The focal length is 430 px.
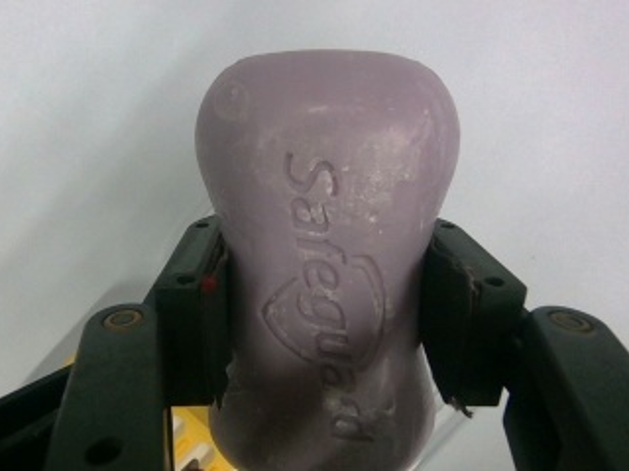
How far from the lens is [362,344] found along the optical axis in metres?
0.080

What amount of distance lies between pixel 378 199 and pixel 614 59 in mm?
172

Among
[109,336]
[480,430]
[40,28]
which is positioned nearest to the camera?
[109,336]

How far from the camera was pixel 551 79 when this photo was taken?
184mm

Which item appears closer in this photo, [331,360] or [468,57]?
[331,360]

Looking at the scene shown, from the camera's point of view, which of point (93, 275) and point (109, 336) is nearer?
point (109, 336)

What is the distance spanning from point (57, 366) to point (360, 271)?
6.76 inches

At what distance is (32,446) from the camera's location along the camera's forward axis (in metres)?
0.057

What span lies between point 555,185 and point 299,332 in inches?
6.11

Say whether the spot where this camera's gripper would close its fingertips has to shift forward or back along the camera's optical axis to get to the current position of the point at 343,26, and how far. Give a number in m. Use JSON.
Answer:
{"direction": "forward", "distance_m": 0.063}

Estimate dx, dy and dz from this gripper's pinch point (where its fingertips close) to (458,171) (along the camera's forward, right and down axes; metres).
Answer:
(0.071, 0.060, -0.034)

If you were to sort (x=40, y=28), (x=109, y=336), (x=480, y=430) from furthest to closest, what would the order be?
(x=480, y=430) → (x=40, y=28) → (x=109, y=336)

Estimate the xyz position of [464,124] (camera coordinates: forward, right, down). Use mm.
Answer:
(183, 62, -46)

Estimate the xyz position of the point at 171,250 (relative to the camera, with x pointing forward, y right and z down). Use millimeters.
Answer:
(181, -62, 6)

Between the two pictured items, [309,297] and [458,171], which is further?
[458,171]

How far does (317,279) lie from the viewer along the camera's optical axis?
76 mm

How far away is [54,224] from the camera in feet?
0.580

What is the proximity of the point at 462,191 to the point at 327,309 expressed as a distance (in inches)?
5.02

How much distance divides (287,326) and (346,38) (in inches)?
5.54

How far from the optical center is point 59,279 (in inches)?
7.06

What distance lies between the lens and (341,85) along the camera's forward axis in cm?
7.2

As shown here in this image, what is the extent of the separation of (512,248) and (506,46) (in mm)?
84

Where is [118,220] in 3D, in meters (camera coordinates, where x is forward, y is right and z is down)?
(0.178, -0.085, -0.006)

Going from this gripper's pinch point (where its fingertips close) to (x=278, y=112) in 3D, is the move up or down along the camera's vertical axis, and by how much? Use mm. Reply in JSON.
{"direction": "up", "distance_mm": 28}

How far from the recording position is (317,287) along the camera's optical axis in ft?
0.252

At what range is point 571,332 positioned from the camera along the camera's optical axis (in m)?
0.068

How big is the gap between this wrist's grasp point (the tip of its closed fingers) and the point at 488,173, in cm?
10.7
